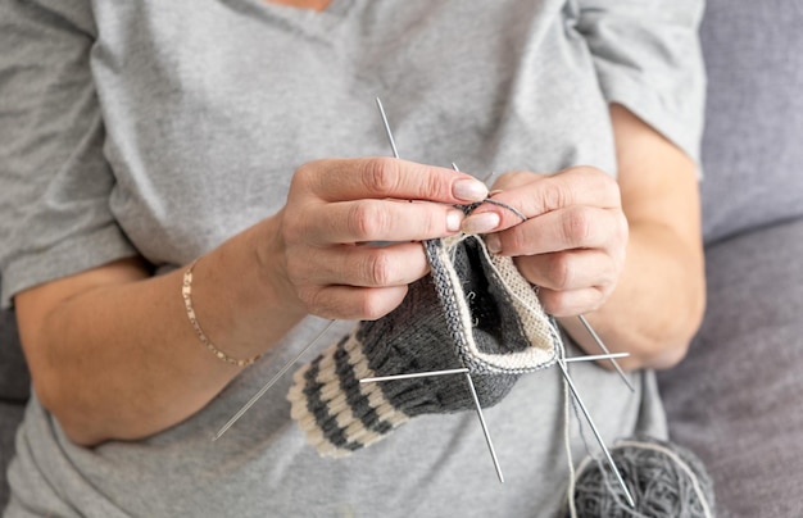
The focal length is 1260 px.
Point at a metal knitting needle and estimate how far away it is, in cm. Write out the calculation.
Location: (468, 375)
Edges: (376, 98), (503, 482)
Span in pixels = √((503 - 376)² + (482 - 98)²) = 404 px
Physical span ≈ 19.3 cm
Depth = focal length × physical span / span in pixels = 1260 × 19.3 / 404 = 60.2 cm
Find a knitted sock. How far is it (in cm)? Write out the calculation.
Location: (426, 341)
Edges: (300, 426), (531, 287)
Span in pixels = √((531 - 300)² + (426 - 287)²) = 270 px
Physical span ≈ 13.8 cm
Depth = focal length × physical span / span in pixels = 1260 × 13.8 / 270 = 64.4 cm
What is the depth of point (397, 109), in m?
0.81
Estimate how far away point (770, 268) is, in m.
0.96
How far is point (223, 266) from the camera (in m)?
0.69
